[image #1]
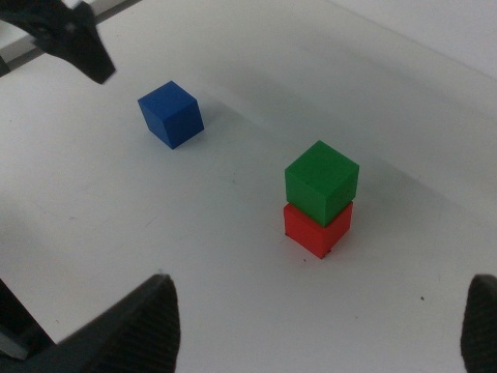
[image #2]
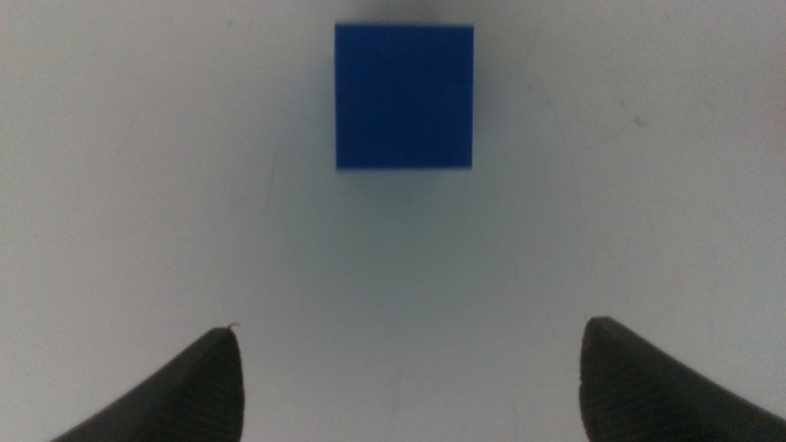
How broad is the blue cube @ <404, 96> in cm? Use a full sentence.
The physical width of the blue cube @ <404, 96> comes out to 5.0 centimetres.
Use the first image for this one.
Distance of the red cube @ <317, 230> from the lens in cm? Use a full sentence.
Along the camera's viewing axis, the red cube @ <317, 230> is 44.1 centimetres out.
